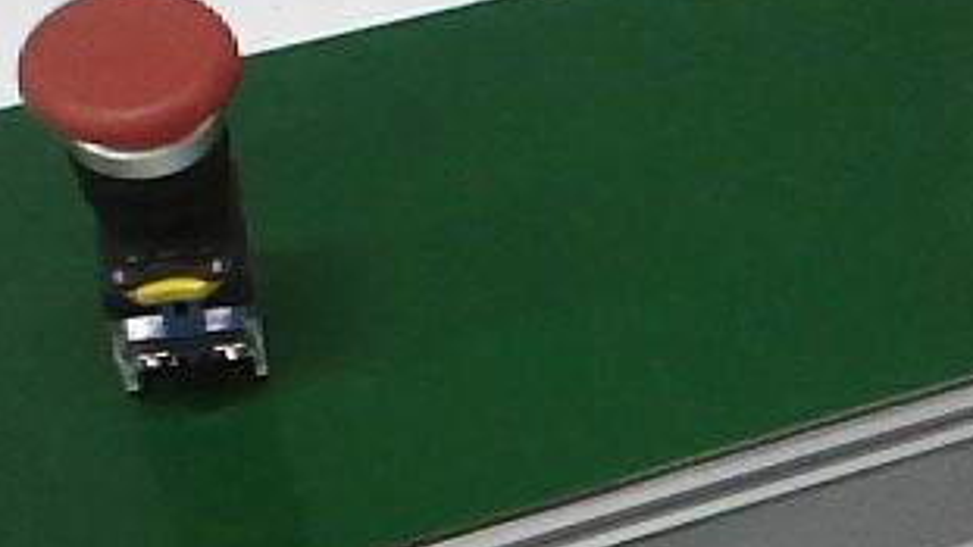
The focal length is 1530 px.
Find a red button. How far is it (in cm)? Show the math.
Location: (129, 70)
Edges: (20, 67), (239, 67)
Size in the image = 239 - 20 = 219 px
True size ≈ 3.6 cm
Depth = focal length · true size / size in the image = 1530 · 3.6 / 219 = 25.2 cm
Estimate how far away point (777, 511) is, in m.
0.387
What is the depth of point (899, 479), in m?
0.392
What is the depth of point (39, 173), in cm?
35.5
